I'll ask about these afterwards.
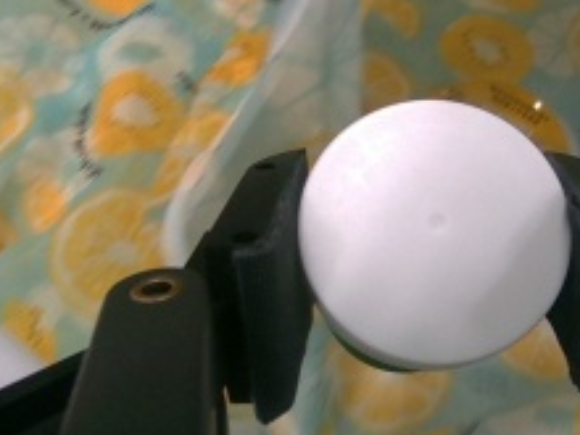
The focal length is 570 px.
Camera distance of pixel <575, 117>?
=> roughly 26.5 centimetres
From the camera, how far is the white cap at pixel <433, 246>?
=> roughly 7.5 centimetres
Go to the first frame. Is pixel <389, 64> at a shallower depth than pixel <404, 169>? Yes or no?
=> no
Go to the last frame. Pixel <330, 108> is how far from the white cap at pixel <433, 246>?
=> roughly 8.9 centimetres
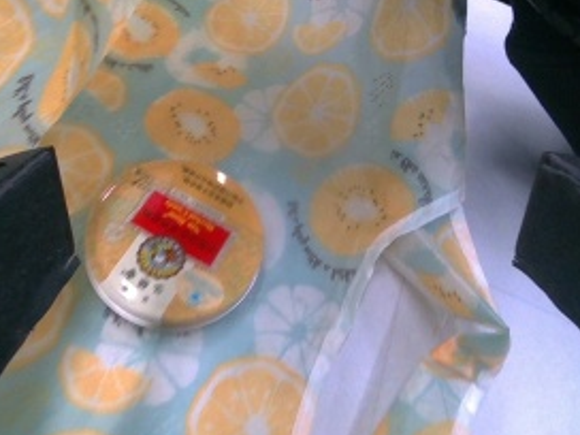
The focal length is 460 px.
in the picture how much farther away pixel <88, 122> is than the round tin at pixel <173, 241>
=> roughly 4.2 centimetres
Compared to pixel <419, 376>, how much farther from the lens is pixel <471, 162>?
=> roughly 9.4 centimetres
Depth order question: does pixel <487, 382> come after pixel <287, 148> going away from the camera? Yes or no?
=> no
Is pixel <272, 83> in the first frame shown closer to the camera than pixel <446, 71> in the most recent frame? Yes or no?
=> yes
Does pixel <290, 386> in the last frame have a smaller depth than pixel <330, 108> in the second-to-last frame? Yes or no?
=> no
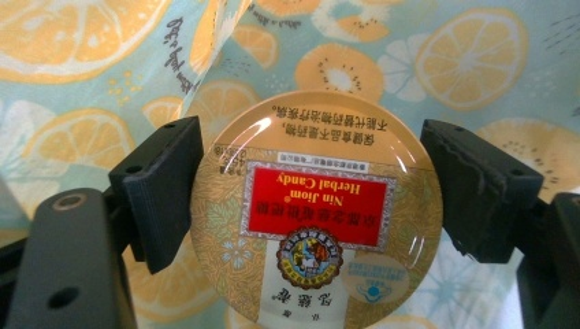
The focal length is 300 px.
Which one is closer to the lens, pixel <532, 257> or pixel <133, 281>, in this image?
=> pixel <532, 257>
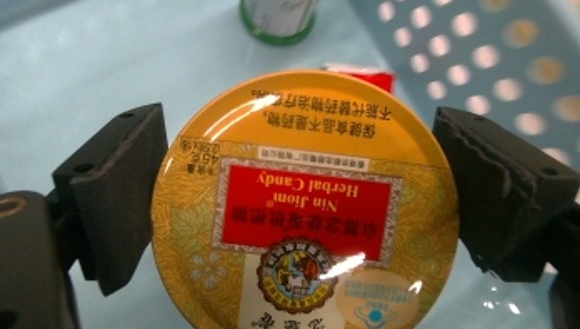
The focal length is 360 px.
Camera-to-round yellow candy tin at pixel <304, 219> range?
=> roughly 7.9 centimetres
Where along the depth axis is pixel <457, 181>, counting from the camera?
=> roughly 8.6 centimetres
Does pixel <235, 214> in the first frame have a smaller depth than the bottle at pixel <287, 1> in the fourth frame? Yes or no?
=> yes
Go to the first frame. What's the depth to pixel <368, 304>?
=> roughly 7.5 centimetres
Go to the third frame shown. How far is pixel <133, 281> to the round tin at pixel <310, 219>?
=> roughly 9.1 centimetres
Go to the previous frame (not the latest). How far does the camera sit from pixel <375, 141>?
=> roughly 8.2 centimetres
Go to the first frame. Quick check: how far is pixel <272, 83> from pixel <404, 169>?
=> roughly 8.0 centimetres
